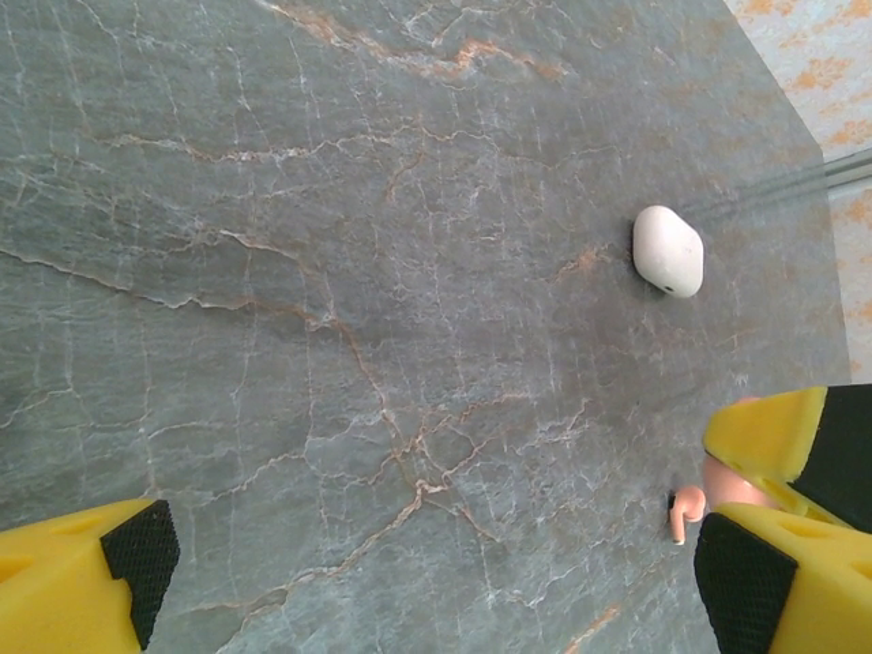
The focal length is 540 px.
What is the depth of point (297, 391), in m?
0.158
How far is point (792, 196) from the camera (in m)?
0.567
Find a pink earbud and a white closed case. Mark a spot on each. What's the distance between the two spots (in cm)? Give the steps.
Pink earbud: at (686, 508), depth ~ 29.0 cm
White closed case: at (668, 250), depth ~ 29.6 cm
Difference across the image ~ 14.2 cm
Depth difference = 29.6 - 29.0 = 0.6 cm
Total distance = sqrt(difference across the image**2 + depth difference**2) = sqrt(14.2**2 + 0.6**2) = 14.2 cm
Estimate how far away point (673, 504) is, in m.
0.292
